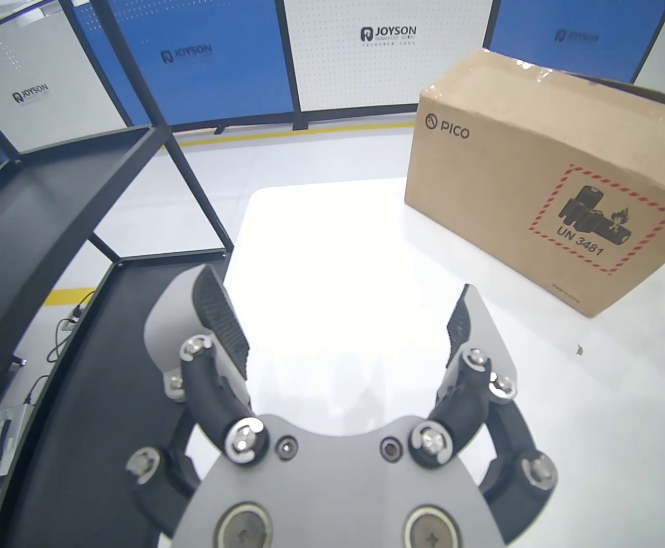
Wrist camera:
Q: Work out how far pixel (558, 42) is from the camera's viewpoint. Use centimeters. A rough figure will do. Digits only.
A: 163
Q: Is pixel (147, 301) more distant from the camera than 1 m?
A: No.
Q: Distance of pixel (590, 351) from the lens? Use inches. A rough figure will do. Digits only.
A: 10
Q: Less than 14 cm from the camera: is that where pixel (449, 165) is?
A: No.
